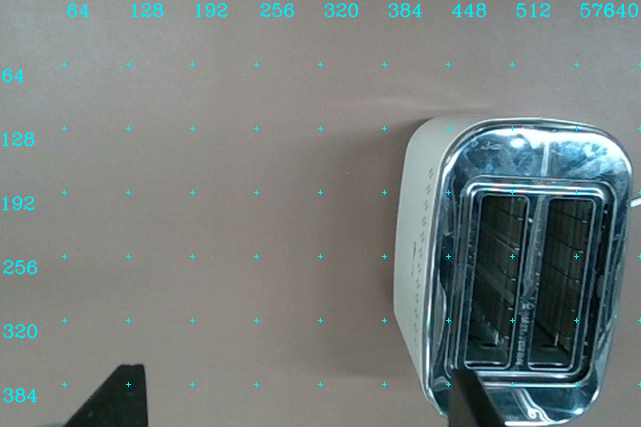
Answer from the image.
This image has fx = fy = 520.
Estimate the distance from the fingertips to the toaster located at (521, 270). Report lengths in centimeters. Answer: 29.2
